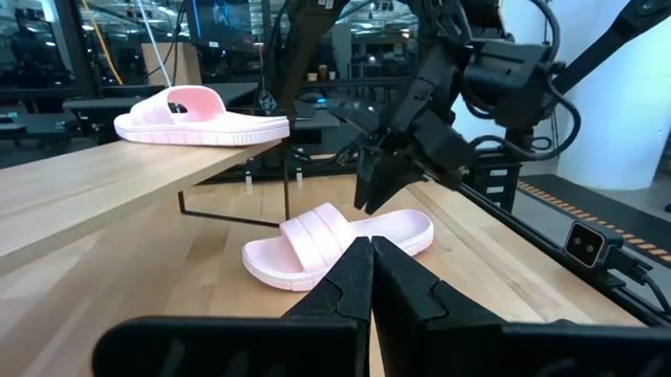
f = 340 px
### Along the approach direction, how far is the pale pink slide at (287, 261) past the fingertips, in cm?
Projected onto the approach axis, the distance from the fingertips to the pale pink slide at (287, 261) comes to 25.2 cm.

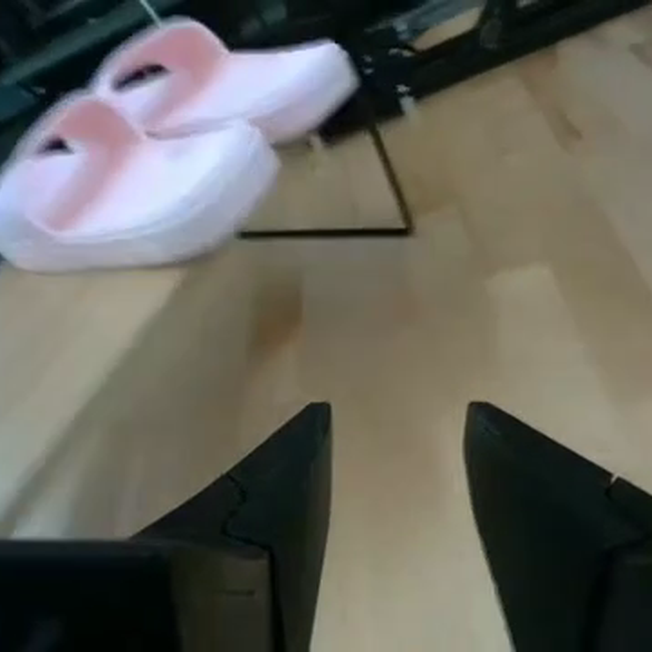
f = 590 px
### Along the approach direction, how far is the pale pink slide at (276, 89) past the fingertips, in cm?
Projected onto the approach axis, the distance from the fingertips to the pale pink slide at (276, 89) comes to 26.8 cm.

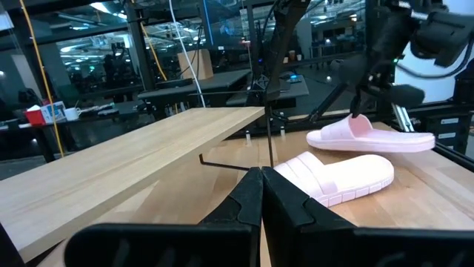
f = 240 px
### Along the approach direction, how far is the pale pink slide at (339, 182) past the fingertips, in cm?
Projected onto the approach axis, the distance from the fingertips to the pale pink slide at (339, 182) comes to 24.2 cm.

